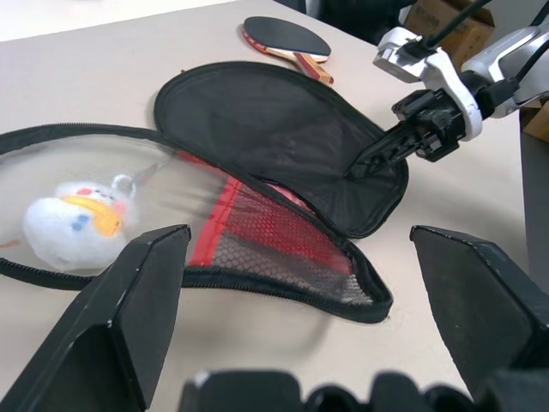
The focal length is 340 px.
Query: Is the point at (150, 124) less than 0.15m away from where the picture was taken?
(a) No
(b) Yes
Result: (a)
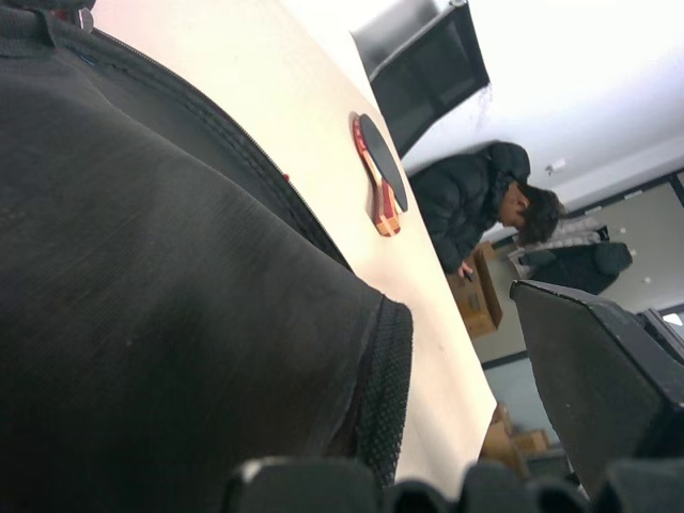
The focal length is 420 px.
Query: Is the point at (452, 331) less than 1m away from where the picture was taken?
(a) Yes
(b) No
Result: (a)
